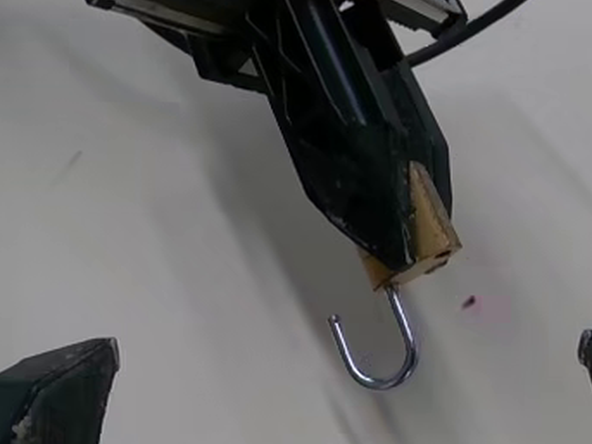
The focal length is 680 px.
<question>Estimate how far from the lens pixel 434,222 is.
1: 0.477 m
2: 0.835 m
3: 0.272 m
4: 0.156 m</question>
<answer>4</answer>
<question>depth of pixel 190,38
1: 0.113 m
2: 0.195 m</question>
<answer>2</answer>
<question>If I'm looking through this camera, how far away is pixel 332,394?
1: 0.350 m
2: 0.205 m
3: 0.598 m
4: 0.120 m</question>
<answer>2</answer>
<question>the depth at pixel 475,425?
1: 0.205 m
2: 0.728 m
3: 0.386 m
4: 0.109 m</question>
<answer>1</answer>
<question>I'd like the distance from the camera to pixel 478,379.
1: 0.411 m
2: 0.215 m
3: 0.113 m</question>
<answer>2</answer>
